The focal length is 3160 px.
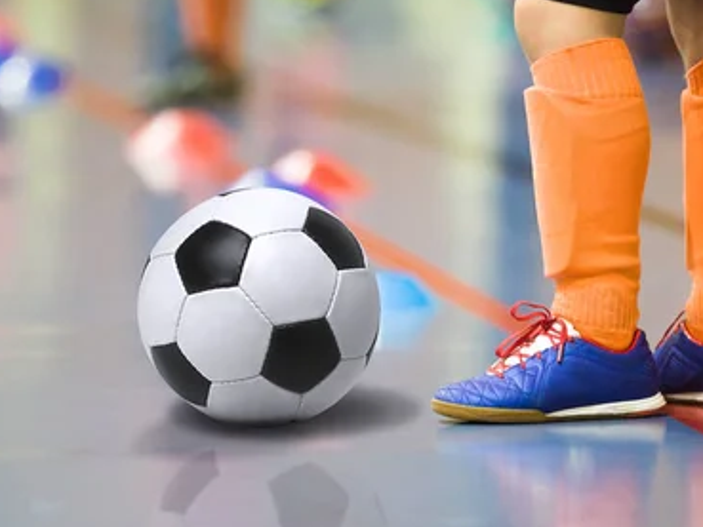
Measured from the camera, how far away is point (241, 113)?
10047 mm

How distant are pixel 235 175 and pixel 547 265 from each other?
3.73m

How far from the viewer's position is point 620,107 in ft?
13.9

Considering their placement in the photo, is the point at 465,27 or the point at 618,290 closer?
the point at 618,290

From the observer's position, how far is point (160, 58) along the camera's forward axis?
13.0 m

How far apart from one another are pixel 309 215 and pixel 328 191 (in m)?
3.06

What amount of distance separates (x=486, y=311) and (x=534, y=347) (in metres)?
1.19

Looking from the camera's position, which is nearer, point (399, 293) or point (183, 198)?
point (399, 293)

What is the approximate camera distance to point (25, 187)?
763 centimetres

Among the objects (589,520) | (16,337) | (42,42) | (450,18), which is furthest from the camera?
(450,18)

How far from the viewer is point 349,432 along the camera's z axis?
426 centimetres

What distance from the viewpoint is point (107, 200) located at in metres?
7.38

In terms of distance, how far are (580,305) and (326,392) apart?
37cm

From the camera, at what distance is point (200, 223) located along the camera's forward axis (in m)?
4.48

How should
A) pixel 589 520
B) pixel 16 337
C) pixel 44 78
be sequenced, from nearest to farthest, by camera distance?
pixel 589 520
pixel 16 337
pixel 44 78

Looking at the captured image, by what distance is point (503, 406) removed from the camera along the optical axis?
4.31 m

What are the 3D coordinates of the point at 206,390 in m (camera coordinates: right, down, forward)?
(-0.20, 0.17, 4.27)

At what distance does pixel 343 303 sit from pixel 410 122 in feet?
18.2

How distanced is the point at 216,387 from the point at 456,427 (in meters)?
0.34

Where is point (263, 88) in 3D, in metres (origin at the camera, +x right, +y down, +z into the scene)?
(-0.31, -0.62, 11.17)

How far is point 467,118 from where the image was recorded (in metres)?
10.1

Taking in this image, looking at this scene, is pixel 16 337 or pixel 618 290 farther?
pixel 16 337

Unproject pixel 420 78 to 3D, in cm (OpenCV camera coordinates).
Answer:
(26, -69, 1182)
